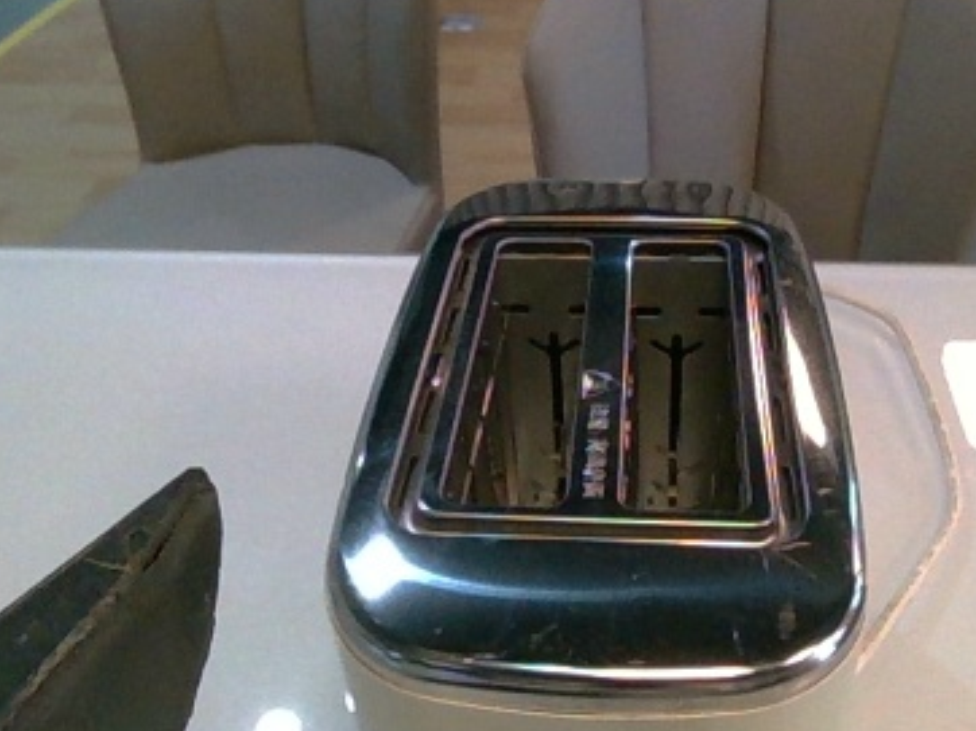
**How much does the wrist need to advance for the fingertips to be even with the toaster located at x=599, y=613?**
4.8 inches

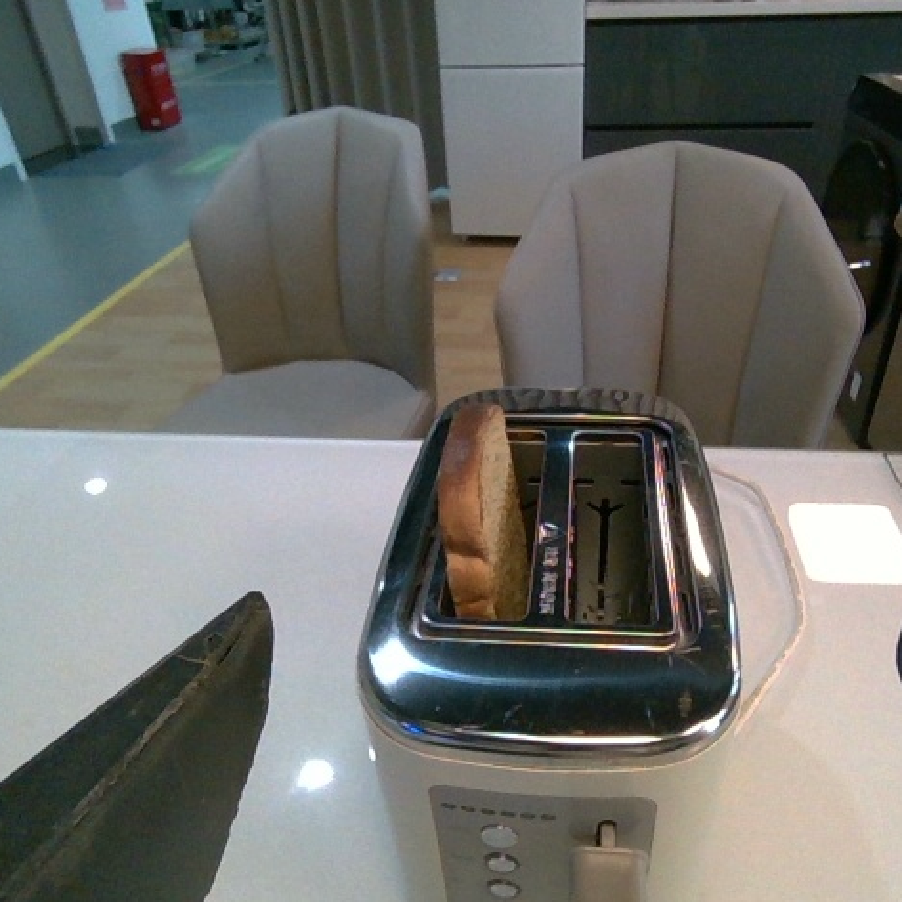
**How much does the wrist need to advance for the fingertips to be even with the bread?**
7.7 inches

